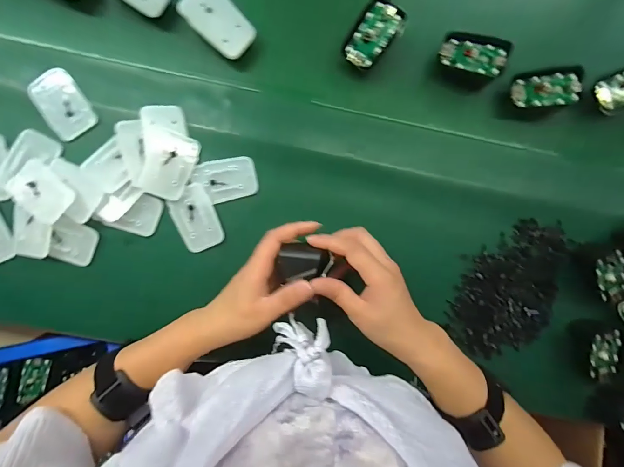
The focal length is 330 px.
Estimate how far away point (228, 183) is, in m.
0.358
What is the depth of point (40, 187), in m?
0.340
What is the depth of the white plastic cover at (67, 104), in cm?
35.6
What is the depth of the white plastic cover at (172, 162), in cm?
35.1
